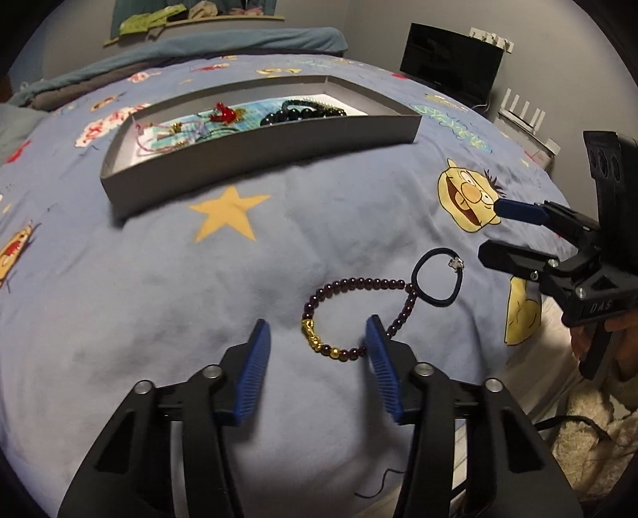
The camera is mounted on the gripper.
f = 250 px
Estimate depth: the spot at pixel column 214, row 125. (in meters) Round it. 0.22
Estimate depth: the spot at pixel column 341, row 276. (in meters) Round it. 0.15
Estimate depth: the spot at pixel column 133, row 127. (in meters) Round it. 0.20
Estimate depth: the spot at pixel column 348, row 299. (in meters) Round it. 0.14
